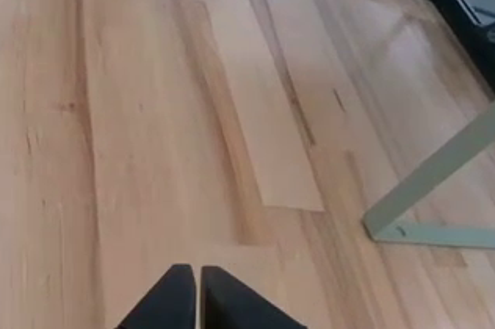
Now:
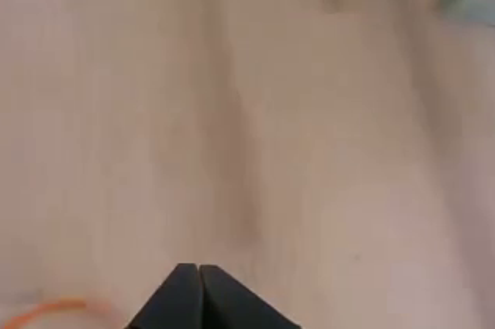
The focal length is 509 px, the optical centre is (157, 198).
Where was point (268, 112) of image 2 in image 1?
out of view
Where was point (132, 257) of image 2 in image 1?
out of view
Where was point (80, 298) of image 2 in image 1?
out of view
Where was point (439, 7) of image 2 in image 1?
[365, 226]
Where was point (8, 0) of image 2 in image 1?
out of view
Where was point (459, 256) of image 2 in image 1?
out of view
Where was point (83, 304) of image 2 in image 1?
out of view
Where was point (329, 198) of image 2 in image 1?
out of view
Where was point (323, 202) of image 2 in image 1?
out of view
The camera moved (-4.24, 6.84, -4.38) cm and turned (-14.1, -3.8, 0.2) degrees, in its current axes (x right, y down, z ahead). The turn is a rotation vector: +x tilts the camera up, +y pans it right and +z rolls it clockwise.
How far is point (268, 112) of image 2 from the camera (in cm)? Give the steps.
In image 1: out of view, so can't triangulate
Estimated depth ≈ 25.1 cm
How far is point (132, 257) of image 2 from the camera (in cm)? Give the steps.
In image 1: out of view, so can't triangulate
Estimated depth ≈ 20.3 cm
